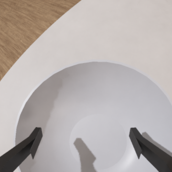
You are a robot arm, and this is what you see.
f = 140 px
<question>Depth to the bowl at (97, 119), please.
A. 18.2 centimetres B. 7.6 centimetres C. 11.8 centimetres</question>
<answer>A</answer>
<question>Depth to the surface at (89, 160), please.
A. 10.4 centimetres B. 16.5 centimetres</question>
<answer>B</answer>
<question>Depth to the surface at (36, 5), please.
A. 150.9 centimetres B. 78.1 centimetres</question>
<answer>A</answer>
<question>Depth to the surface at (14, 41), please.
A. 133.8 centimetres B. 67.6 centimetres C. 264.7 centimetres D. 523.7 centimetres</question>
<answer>A</answer>
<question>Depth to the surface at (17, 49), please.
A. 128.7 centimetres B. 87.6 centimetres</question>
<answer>A</answer>
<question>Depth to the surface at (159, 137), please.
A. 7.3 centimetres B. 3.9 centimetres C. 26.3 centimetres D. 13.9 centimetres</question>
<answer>D</answer>
